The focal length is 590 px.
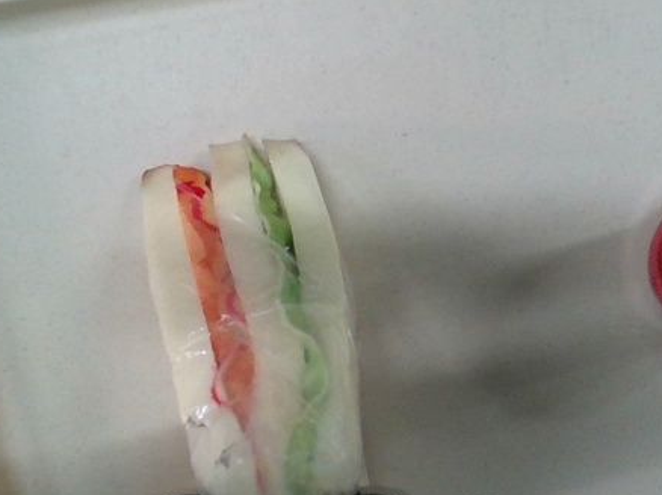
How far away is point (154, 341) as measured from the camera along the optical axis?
194 mm

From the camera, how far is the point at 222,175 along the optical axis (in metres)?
0.155

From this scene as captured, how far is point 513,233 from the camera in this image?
19.5 centimetres

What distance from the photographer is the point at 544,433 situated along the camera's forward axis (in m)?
0.205

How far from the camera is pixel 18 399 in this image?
0.637ft

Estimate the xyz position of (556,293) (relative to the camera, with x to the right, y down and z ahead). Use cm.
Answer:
(7.6, 1.6, 19.8)

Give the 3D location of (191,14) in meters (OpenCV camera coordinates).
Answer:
(-0.044, -0.073, 0.181)

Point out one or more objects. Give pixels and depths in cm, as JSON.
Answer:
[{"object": "sandwich", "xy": [250, 329], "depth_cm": 13.0}, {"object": "tray", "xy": [514, 103], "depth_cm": 18.9}]

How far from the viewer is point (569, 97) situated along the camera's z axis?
7.46 inches

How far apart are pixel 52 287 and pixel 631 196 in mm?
193

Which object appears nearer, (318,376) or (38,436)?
(318,376)

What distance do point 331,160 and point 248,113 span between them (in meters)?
0.030

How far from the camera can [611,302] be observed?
20.0cm

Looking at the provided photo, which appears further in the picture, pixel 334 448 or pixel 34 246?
pixel 34 246

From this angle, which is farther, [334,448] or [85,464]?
[85,464]

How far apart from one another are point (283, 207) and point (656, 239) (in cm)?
12.8

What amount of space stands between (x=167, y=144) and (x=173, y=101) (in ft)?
0.044

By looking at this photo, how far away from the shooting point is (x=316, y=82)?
0.607ft
